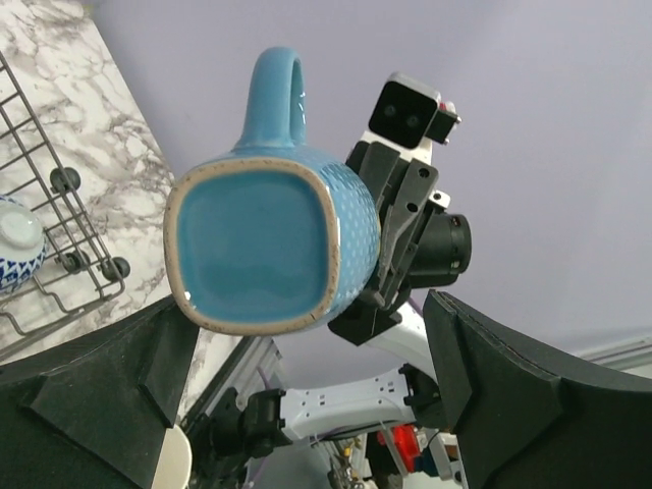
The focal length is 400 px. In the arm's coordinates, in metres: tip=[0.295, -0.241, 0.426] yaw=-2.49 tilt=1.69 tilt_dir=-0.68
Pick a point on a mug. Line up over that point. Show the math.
Mug: pixel (272, 224)
Going straight down, the gripper lands at: (311, 300)
Offset right in the picture ≈ -0.043 m
Offset up in the picture ≈ -0.018 m (measured parallel to the ground, though from here the point appears above the landing spot)
Picture right, in the arm's axes = (cos(yaw), sin(yaw)) = (cos(-2.49), sin(-2.49)) = (-0.795, -0.606)
Picture up, in the arm's axes = (-sin(yaw), cos(yaw)) = (0.606, -0.795)
Move = offset right × picture right + offset up × picture up = -0.043 × (-0.795, -0.606) + (-0.018) × (0.606, -0.795) = (0.023, 0.040) m
New position = tip + move = (0.295, -0.241) + (0.023, 0.040) = (0.318, -0.201) m
Distance to move = √(0.023² + 0.040²) = 0.046 m
Already lined up (within 0.02 m)? 0.046 ≥ 0.02, so no
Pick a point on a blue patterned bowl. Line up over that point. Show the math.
Blue patterned bowl: pixel (23, 249)
Going straight down, the gripper lands at: (311, 300)
Offset right in the picture ≈ -0.021 m
Offset up in the picture ≈ 0.233 m
Picture right, in the arm's axes = (cos(yaw), sin(yaw)) = (cos(-2.49), sin(-2.49)) = (-0.795, -0.606)
Picture up, in the arm's axes = (-sin(yaw), cos(yaw)) = (0.606, -0.795)
Move = offset right × picture right + offset up × picture up = -0.021 × (-0.795, -0.606) + 0.233 × (0.606, -0.795) = (0.158, -0.173) m
New position = tip + move = (0.295, -0.241) + (0.158, -0.173) = (0.453, -0.414) m
Distance to move = √(0.158² + (-0.173)²) = 0.234 m
Already lined up (within 0.02 m)? 0.234 ≥ 0.02, so no
